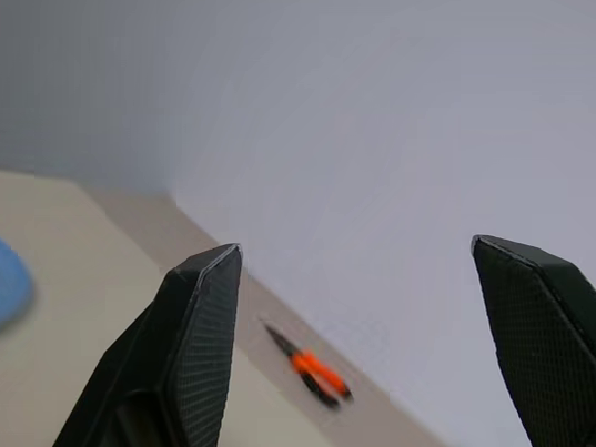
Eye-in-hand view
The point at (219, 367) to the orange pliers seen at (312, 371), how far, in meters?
0.530 meters
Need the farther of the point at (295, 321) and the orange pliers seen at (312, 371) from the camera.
The point at (295, 321)
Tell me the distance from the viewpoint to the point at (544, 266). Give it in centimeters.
7.4 centimeters
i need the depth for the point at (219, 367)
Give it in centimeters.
8.2 centimeters
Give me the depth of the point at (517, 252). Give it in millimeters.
82 millimeters
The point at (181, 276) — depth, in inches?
3.0 inches
